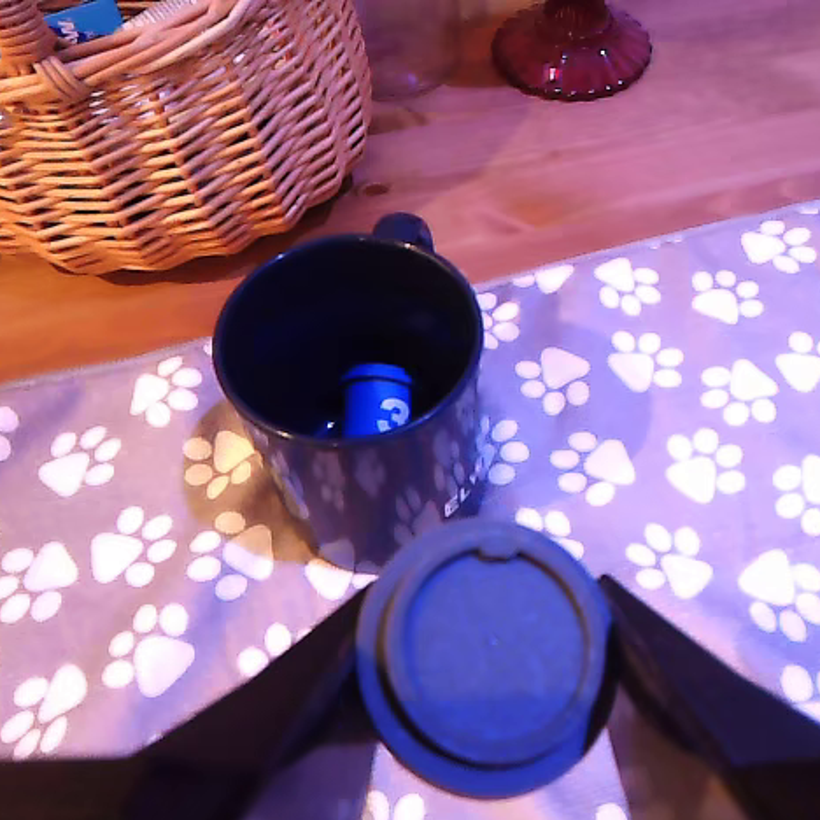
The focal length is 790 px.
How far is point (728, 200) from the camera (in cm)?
39.6
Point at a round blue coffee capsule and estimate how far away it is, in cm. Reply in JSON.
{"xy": [480, 643], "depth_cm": 10.3}
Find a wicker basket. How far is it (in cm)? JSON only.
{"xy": [134, 123], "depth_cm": 29.7}
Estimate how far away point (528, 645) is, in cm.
10.3
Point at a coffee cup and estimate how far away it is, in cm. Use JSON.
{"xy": [349, 482], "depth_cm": 23.7}
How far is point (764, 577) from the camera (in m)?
0.288
